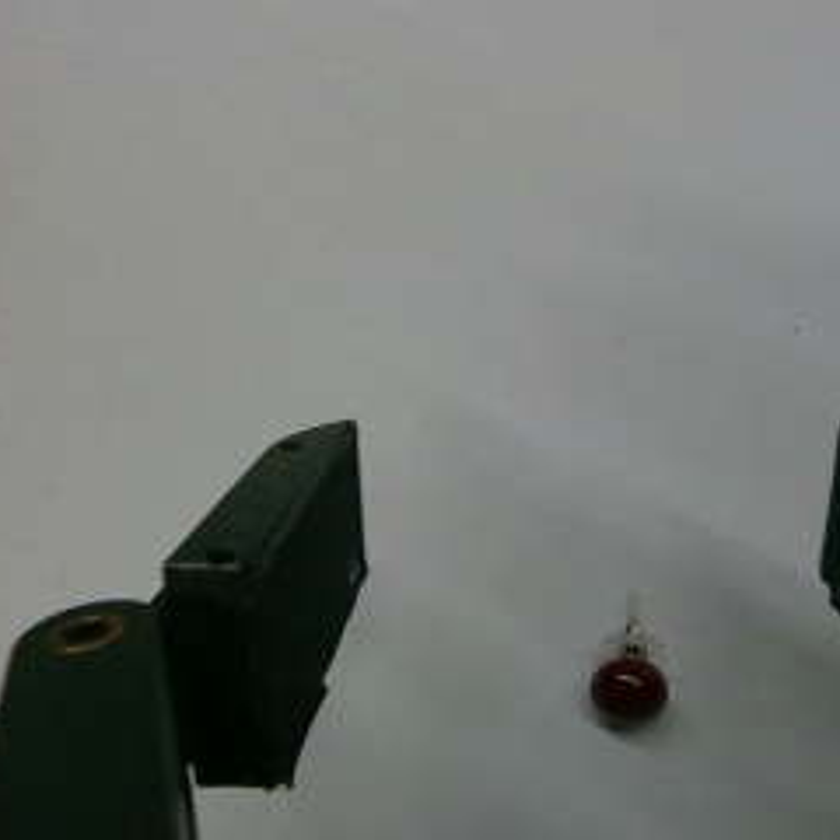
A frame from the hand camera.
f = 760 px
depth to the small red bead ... 11 centimetres
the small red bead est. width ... 1 centimetre
